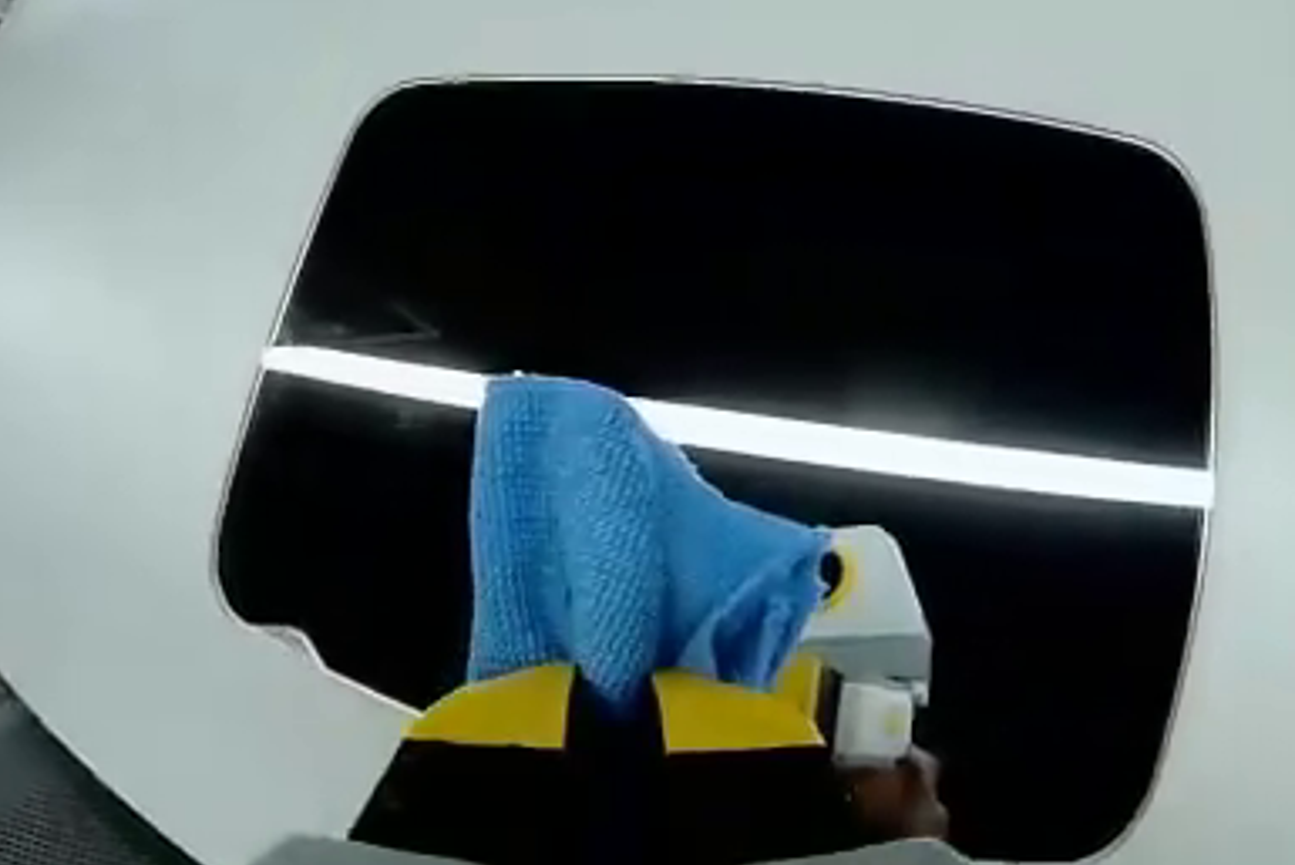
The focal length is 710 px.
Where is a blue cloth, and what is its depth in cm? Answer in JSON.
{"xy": [620, 570], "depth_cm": 10.6}
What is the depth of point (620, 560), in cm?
10.7
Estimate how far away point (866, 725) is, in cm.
10.5
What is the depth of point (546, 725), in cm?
8.7
